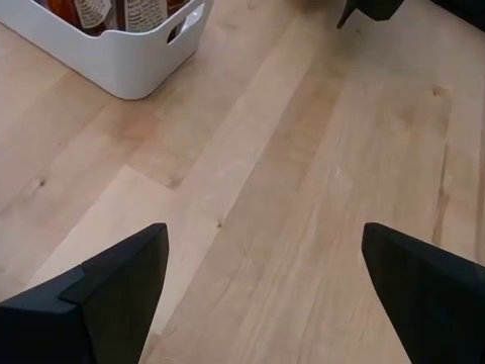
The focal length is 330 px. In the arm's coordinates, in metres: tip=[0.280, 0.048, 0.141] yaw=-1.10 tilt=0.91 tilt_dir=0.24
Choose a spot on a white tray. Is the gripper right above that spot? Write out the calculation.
White tray: at (127, 61)
Where the gripper would land: (189, 311)
Error right in the picture ≈ -0.069 m
Error up in the picture ≈ 0.170 m
Picture right, in the arm's axes = (cos(yaw), sin(yaw)) = (cos(-1.10), sin(-1.10)) = (0.454, -0.891)
Picture up, in the arm's axes = (-sin(yaw), cos(yaw)) = (0.891, 0.454)
Move = error right · picture right + error up · picture up = -0.069 · (0.454, -0.891) + 0.170 · (0.891, 0.454) = (0.120, 0.139) m
Target = tip + move = (0.280, 0.048) + (0.120, 0.139) = (0.400, 0.187) m
Distance to move = √(0.120² + 0.139²) = 0.184 m
Lined up (within 0.02 m)? 0.184 ≥ 0.02, so no
